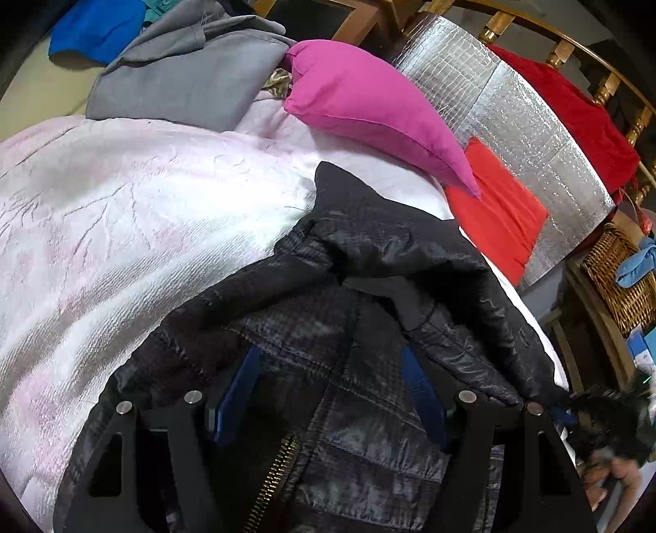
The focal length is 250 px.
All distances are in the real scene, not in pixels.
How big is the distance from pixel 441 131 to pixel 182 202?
15.53 inches

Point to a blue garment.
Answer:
[94,32]

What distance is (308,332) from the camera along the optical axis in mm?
143

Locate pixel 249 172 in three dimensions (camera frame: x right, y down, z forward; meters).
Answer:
(-0.090, -0.126, 0.264)

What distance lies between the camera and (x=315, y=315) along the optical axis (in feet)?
0.503

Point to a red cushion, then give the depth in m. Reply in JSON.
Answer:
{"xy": [499, 217], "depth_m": 0.625}

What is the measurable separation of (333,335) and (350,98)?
0.301m

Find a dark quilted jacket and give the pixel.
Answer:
(361, 311)

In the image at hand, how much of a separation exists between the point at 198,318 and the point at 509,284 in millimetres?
701

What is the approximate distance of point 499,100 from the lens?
525mm

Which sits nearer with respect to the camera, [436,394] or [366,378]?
[436,394]

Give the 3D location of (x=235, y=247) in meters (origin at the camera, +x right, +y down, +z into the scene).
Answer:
(-0.069, -0.026, 0.178)

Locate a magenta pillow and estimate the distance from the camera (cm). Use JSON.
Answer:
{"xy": [369, 107], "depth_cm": 28.0}

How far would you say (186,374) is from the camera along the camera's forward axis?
0.098 metres

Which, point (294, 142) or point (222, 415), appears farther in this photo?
point (294, 142)

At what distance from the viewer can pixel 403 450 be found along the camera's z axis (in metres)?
0.117

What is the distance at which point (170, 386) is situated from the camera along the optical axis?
9.1cm

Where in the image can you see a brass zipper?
(270, 480)

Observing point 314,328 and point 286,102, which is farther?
point 286,102

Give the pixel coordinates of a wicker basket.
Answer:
(618, 279)

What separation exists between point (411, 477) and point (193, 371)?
0.133 metres

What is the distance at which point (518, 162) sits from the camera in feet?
2.028

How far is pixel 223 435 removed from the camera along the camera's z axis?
62mm
